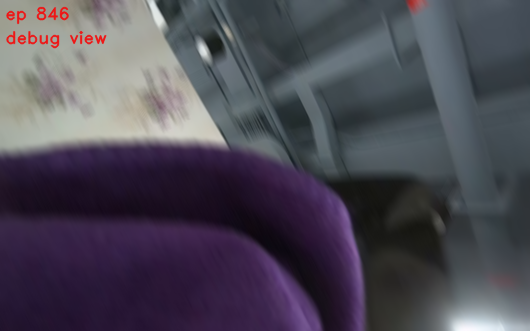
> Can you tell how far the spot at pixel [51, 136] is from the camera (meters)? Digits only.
0.612
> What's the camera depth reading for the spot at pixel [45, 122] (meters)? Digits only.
0.610
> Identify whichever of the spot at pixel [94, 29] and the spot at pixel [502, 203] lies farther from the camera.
spot at pixel [502, 203]
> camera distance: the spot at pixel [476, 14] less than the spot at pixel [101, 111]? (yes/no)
no
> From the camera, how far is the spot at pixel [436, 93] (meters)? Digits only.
1.563
